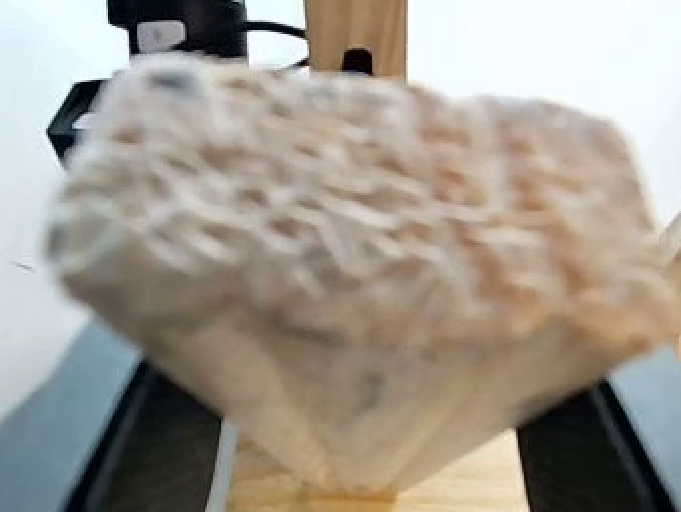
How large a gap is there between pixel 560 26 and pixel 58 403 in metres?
0.453

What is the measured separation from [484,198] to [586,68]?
1.313 feet

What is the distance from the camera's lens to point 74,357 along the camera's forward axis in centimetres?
7.0

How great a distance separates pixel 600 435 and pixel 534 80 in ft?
1.220

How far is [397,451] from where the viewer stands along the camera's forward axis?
0.092 m

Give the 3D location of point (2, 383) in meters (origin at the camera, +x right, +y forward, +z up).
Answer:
(-0.140, 0.252, -0.053)

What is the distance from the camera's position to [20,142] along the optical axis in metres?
0.331

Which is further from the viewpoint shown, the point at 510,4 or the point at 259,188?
the point at 510,4

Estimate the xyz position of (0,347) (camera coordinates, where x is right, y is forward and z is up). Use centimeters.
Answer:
(-14.5, 26.1, -3.9)

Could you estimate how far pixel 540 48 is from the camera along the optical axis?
0.417 metres

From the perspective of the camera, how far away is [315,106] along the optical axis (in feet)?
0.201

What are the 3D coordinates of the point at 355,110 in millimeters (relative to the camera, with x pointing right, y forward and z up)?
(2, 61, 15)

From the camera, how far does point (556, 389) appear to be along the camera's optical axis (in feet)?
0.226

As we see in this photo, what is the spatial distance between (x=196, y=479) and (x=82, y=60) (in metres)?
0.355

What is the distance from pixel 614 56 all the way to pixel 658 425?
0.419m

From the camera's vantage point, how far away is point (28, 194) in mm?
311

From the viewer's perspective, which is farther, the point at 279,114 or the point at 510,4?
the point at 510,4

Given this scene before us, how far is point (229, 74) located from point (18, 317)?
25.0 centimetres

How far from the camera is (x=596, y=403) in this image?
0.066m

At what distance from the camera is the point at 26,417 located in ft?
0.207
